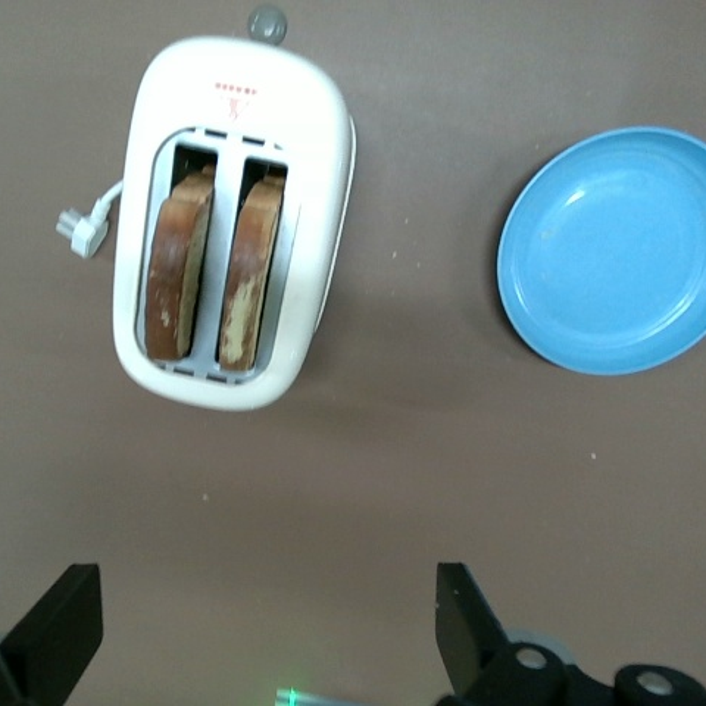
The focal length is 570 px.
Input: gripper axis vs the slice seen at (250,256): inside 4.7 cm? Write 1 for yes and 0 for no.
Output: 0
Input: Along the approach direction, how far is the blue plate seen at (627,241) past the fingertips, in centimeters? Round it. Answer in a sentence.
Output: The along-axis distance from the fingertips to the blue plate works out to 32 cm.
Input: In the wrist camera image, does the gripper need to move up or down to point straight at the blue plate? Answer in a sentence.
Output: To line up on the blue plate, the camera view shows the gripper should go up.
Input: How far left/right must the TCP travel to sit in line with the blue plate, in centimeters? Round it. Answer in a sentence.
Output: The side offset from the fingertips to the blue plate works out to 27 cm to the right.
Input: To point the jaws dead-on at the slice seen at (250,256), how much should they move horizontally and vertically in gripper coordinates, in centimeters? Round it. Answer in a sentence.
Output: The gripper should go 2 cm to the left and 10 cm up.
